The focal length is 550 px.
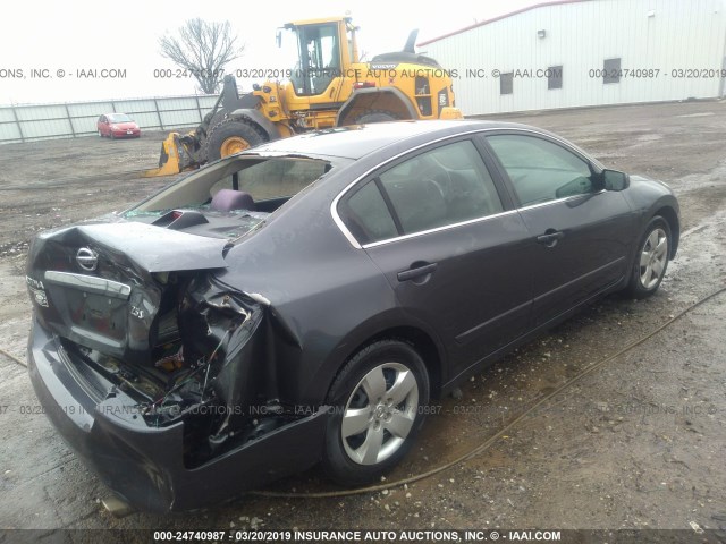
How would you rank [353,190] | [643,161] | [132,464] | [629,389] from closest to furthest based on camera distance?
1. [132,464]
2. [353,190]
3. [629,389]
4. [643,161]

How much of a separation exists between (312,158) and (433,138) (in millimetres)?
662

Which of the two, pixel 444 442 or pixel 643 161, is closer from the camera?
pixel 444 442

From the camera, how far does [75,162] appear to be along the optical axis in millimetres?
20266

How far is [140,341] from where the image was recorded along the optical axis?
85.1 inches

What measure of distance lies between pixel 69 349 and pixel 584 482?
7.96ft

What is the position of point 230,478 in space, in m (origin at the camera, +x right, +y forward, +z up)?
(-0.50, 2.08, -0.78)

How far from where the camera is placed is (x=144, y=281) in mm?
2096

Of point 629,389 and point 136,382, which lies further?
point 629,389

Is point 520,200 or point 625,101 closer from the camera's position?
point 520,200

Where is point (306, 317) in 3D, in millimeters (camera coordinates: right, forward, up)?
(-219, 2152, -179)

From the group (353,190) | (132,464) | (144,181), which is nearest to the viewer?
(132,464)

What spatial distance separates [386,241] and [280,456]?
104 cm

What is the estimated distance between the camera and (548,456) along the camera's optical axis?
2674 mm

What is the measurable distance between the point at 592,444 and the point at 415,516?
1.00 meters

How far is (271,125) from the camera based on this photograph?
1062 centimetres

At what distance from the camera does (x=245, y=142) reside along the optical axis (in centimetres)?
1047

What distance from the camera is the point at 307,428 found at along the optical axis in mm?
2221

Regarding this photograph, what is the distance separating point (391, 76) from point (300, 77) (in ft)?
6.11

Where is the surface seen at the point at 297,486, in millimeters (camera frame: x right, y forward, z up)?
(-303, 2566, -1000)

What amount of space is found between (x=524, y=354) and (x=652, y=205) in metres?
1.50

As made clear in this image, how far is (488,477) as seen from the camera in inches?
101

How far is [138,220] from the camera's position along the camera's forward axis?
9.78 feet
